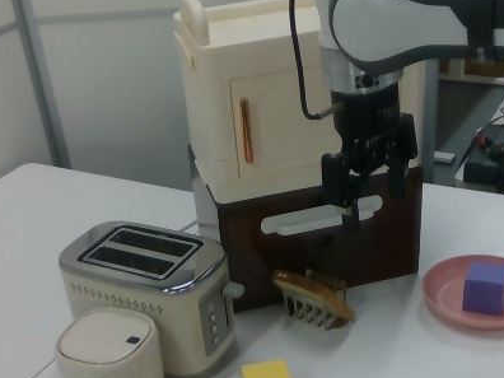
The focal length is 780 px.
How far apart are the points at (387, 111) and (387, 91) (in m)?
0.022
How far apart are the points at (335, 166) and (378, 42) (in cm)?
20.3
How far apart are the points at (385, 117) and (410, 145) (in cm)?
10.3
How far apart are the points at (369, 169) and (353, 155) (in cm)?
2.9
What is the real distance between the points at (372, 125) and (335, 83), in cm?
6.2
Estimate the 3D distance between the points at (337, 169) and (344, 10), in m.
0.215
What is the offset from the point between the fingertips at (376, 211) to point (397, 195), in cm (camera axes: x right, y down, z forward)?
3.0, -2.2, 2.1
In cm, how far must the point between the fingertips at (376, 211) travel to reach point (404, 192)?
4.6
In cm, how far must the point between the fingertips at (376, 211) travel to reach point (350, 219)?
5.7
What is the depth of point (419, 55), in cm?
67.4
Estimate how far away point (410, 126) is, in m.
0.928
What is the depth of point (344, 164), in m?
0.860
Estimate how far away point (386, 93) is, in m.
0.841
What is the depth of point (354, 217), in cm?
90.7
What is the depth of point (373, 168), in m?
0.902
